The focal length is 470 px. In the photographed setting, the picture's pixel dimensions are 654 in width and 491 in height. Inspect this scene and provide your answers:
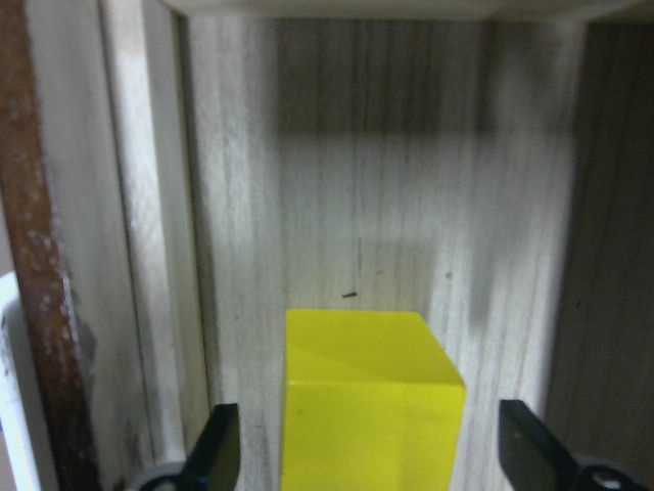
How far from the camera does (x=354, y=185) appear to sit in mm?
159

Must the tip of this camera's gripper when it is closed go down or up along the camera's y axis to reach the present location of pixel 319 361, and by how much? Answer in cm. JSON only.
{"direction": "up", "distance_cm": 2.5}

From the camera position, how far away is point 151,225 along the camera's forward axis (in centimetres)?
11.7

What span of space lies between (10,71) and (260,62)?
3.11 inches

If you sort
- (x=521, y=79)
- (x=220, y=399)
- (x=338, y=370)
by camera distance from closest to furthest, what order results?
(x=338, y=370) < (x=521, y=79) < (x=220, y=399)

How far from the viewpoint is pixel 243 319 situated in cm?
16.8

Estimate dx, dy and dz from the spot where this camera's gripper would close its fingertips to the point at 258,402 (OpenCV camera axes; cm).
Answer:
(-3.9, 0.1, 1.7)

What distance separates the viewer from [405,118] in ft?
0.506

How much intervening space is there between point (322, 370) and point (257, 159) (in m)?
0.070

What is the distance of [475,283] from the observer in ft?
0.570

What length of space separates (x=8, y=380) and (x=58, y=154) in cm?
8.4

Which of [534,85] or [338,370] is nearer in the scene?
[338,370]

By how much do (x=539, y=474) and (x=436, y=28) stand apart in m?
0.130

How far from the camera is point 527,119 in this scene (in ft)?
0.520

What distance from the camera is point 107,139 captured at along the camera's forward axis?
4.11 inches

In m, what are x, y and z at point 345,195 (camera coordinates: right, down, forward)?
(0.005, -0.017, 0.160)

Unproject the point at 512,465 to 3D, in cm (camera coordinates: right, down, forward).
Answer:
(5.3, 6.3, 13.7)

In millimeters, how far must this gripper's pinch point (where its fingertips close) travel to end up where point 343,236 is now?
62

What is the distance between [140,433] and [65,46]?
3.61 inches

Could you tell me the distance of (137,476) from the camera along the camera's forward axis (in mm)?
119

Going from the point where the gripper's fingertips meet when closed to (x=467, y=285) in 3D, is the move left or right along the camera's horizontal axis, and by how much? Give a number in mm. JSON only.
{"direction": "right", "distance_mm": 38}

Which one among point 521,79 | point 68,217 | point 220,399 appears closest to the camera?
point 68,217

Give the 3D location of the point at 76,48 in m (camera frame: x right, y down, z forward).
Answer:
(-0.049, -0.038, 0.091)

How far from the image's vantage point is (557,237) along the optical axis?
17.1 centimetres

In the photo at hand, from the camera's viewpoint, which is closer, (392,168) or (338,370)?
(338,370)

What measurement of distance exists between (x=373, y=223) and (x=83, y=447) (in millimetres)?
106
